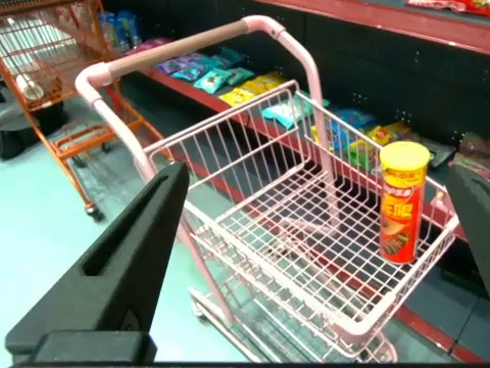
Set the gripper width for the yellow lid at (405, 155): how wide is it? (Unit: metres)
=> About 0.068 m.
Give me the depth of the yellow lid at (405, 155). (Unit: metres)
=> About 0.470 m.
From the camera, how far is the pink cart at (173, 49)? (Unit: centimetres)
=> About 60.4 cm.
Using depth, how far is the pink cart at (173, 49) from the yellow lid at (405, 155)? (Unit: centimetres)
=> About 45.2 cm.
